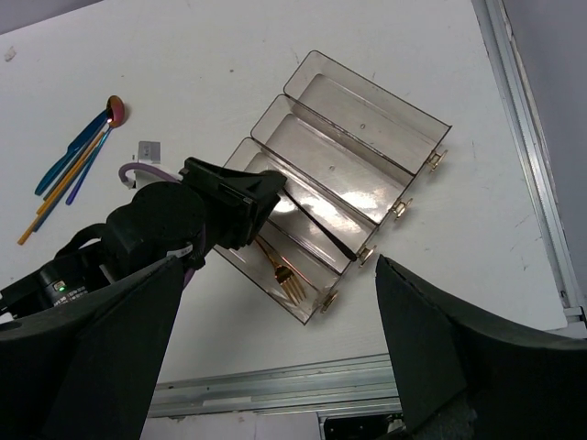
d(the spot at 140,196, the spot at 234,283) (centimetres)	29.5
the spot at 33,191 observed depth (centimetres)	64.7
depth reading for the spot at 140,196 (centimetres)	27.7
